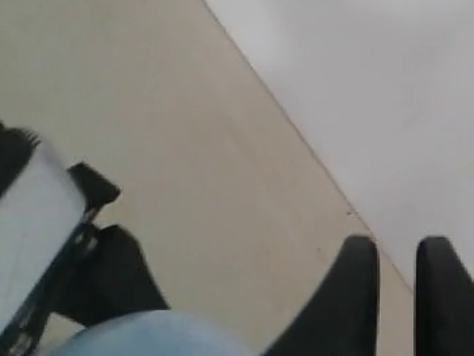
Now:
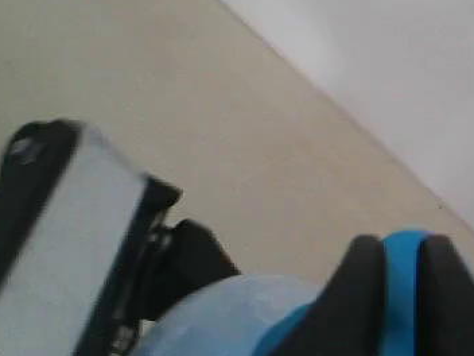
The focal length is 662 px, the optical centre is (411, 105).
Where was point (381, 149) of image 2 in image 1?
[313, 145]
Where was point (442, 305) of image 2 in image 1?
on the gripper
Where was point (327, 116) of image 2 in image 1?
[265, 104]
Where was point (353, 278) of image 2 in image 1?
on the gripper
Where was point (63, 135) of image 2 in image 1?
moved
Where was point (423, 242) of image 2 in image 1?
on the gripper
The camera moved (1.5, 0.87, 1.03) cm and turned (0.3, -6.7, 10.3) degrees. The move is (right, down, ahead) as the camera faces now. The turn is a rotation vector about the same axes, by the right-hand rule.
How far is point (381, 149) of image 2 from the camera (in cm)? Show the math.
Match in image 1: (313, 145)
Lens distortion: small
Without the rotation = (313, 145) rotated by (-0.3, 6.7, -10.3) degrees = (400, 158)
Disparity in x = 400 - 381 = 19 px
Pixels from centre = 400 - 411 = -11 px
Depth = (focal length * move right - pixels from centre * move ahead) / disparity = (662 * 1.5 - (-11) * 1.03) / 19 = (993 - (-11.33)) / 19 = 1004.33 / 19 = 52.9 cm
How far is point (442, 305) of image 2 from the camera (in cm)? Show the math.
Match in image 1: it moves with the camera, so can't triangulate
Depth by eye ~ 8.7 cm
